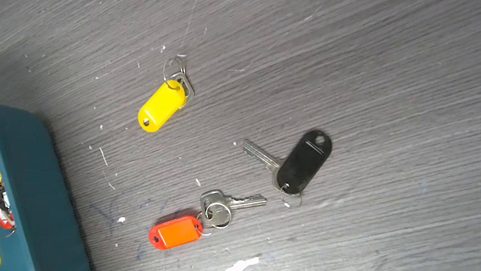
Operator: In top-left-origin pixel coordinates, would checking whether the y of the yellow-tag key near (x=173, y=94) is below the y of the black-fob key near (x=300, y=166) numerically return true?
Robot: yes
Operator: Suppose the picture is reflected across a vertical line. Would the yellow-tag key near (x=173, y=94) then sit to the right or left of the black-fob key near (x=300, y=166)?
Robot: right
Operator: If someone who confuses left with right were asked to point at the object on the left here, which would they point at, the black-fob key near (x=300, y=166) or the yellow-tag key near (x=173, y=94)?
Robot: the black-fob key
